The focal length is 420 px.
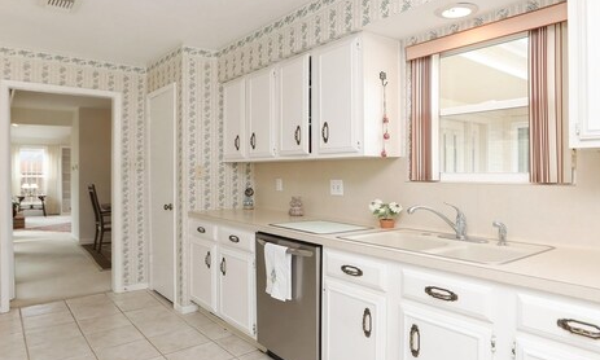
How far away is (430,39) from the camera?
7.84 feet

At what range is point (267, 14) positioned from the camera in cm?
300

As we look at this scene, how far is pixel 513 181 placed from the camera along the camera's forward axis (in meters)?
2.05

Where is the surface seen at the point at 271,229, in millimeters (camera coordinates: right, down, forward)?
(-173, 310, 2626)

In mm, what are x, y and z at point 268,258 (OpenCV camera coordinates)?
(-186, 479, 2581)

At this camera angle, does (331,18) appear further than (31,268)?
No

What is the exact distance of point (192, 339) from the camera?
314 centimetres

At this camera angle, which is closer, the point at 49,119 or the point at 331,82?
the point at 331,82

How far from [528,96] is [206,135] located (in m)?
2.70

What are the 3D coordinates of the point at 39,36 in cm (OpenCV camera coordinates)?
(-217, -120, 359)

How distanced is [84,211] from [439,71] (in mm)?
7071

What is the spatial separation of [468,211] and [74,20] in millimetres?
3066

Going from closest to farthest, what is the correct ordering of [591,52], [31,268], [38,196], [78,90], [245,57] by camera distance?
[591,52] < [245,57] < [78,90] < [31,268] < [38,196]

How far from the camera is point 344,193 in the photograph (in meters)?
3.02

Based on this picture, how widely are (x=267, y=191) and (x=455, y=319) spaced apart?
2505 millimetres

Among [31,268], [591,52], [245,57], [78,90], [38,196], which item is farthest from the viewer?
[38,196]

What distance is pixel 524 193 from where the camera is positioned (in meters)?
1.98

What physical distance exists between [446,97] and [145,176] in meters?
3.30

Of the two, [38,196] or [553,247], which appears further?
[38,196]

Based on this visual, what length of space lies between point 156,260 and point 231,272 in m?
1.65

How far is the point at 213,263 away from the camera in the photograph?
10.9 feet

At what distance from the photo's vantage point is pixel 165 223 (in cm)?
412

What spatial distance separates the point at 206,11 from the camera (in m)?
2.93
